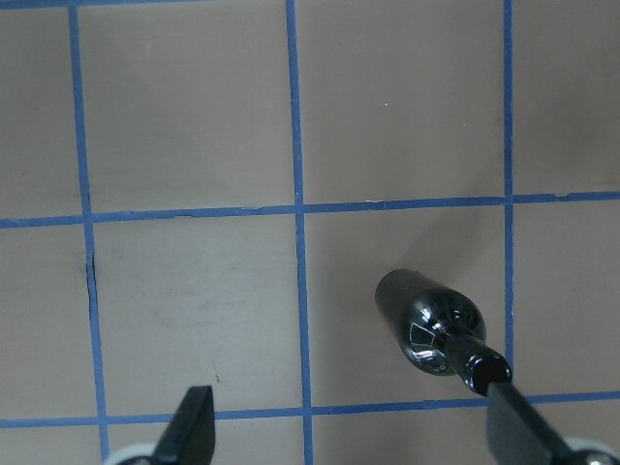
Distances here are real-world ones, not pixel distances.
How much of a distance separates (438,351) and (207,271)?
0.921 ft

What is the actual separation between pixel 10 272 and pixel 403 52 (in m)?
0.51

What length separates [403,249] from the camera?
0.52m

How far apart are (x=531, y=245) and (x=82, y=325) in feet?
1.73

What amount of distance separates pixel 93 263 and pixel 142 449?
227 mm

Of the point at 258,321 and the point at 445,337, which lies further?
the point at 258,321

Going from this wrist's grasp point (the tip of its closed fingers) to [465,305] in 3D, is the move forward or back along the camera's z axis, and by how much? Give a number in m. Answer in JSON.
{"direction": "forward", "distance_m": 0.205}

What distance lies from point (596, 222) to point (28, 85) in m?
0.66

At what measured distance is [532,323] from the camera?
525mm

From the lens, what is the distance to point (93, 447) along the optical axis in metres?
0.53

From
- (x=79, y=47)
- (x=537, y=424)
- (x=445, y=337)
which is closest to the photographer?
(x=537, y=424)

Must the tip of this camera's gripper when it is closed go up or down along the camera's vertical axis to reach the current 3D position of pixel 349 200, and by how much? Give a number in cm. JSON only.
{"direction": "up", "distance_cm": 9.5}

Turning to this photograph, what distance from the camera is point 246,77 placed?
1.640 feet

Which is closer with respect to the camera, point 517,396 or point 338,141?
point 517,396

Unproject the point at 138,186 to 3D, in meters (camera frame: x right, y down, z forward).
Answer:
(-0.199, -0.051, 0.506)

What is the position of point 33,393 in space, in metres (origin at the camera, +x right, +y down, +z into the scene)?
(-0.328, 0.189, 0.520)

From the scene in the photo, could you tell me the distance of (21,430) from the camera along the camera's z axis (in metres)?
0.52

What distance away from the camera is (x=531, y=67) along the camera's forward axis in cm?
50.4

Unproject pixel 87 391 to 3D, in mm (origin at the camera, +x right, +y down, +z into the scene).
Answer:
(-264, 187, 522)

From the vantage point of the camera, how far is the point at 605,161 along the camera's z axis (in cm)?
51.3

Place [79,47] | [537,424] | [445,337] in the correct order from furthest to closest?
1. [79,47]
2. [445,337]
3. [537,424]

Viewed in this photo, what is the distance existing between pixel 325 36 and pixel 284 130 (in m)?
0.11

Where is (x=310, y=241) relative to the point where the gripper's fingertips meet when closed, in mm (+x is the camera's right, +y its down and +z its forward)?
(-16, -47, 353)

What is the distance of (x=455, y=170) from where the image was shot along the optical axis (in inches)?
20.11

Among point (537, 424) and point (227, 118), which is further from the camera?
point (227, 118)

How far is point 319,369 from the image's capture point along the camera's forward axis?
20.64 inches

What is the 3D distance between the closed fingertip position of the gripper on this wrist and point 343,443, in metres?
0.42
